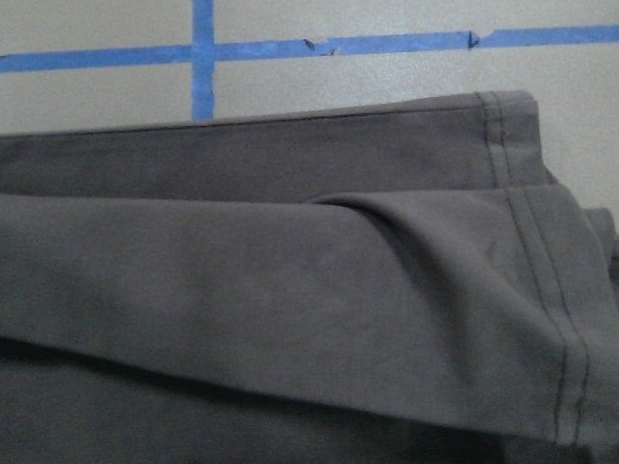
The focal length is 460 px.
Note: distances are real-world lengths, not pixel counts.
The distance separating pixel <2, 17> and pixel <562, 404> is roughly 0.30 m.
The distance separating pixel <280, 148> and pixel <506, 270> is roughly 0.11 m.
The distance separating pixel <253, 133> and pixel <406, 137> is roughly 0.07 m.
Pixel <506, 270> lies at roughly 0.18 m from the camera.
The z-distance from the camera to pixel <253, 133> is 0.20 m.
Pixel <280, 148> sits 0.21 m from the camera.
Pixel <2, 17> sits 0.22 m from the camera.
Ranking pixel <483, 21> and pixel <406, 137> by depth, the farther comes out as pixel <483, 21>.
